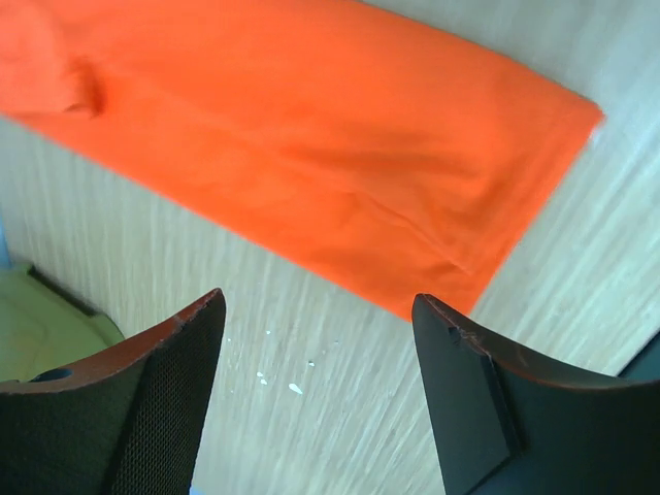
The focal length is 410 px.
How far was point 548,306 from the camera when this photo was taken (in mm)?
281

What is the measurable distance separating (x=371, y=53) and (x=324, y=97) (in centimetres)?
4.4

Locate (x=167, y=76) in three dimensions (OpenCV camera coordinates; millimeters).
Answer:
(-133, -140, 326)

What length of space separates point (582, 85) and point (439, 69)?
7.9 centimetres

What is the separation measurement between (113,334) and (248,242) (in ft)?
0.941

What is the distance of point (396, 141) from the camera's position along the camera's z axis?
0.273 metres

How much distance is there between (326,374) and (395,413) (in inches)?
2.97

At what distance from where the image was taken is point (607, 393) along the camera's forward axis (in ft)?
0.161

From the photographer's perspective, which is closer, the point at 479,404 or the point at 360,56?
the point at 479,404

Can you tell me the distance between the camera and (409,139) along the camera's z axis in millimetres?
269

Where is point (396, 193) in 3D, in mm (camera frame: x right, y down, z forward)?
(46, -40, 286)

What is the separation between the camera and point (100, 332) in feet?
1.705

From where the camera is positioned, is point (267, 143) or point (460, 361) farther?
point (267, 143)

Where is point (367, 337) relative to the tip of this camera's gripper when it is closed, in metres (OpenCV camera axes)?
(0.036, 0.060, 0.213)

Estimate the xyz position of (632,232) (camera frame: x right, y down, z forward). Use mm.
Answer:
(181, -10, 241)

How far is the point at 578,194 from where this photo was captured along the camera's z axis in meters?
0.245

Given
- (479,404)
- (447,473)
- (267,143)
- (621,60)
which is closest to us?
(479,404)

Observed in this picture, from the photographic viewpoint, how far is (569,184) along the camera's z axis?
0.244 metres

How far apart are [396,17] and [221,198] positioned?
0.674 feet

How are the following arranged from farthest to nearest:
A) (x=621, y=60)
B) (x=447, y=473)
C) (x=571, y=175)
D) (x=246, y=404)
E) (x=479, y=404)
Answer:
(x=246, y=404), (x=571, y=175), (x=621, y=60), (x=447, y=473), (x=479, y=404)

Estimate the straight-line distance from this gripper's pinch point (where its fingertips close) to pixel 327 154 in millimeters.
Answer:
170

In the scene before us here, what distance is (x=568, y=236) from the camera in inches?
10.10

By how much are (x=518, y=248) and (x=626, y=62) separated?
0.119 metres

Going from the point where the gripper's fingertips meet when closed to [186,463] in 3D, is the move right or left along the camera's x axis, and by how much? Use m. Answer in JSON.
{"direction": "left", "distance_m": 0.036}

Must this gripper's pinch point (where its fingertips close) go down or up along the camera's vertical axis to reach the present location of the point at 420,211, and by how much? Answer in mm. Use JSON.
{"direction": "up", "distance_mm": 45}

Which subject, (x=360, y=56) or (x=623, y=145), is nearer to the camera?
(x=623, y=145)

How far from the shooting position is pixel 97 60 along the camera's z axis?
0.355 metres
